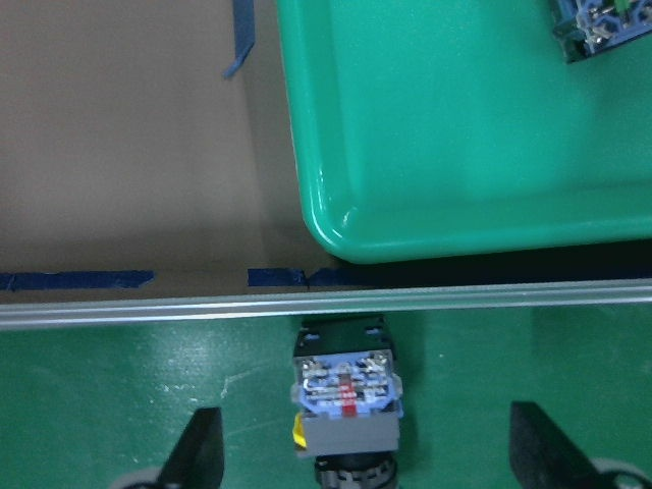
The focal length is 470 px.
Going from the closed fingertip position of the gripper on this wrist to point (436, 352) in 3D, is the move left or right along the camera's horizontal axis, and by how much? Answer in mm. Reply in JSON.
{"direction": "right", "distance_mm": 31}

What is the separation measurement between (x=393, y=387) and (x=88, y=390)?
12.6 centimetres

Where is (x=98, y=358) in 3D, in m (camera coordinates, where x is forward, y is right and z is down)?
(0.193, -0.094, 0.046)

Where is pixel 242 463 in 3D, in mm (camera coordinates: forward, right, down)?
(198, -36, 91)

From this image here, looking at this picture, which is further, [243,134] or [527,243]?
[243,134]

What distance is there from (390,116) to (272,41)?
67mm

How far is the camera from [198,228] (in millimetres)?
250

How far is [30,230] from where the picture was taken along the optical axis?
10.06 inches

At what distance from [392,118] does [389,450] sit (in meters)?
0.149

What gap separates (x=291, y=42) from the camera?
206mm

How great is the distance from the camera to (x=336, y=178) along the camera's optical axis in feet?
0.749

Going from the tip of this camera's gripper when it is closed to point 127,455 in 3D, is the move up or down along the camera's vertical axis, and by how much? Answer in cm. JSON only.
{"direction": "down", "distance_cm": 3.2}

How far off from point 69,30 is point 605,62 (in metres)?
0.257

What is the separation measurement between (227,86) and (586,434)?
0.221m

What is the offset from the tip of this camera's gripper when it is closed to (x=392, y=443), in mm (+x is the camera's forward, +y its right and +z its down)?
(9, 11, 13)

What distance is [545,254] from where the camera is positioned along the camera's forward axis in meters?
0.240

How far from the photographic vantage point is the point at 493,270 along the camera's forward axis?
24.3 cm

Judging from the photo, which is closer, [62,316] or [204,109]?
[62,316]

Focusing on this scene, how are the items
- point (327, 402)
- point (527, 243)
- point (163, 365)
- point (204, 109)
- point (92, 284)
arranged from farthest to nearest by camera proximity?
point (92, 284), point (204, 109), point (527, 243), point (163, 365), point (327, 402)

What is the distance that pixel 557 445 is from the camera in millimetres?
117

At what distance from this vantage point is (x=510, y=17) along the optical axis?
21.7cm

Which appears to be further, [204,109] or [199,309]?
[204,109]

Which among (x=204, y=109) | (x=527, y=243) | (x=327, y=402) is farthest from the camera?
(x=204, y=109)

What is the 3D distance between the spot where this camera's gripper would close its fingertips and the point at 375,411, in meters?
0.010

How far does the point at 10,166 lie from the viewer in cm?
24.9

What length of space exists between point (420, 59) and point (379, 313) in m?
0.123

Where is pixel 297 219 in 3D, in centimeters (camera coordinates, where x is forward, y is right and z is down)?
(24.6, -1.6, -1.3)
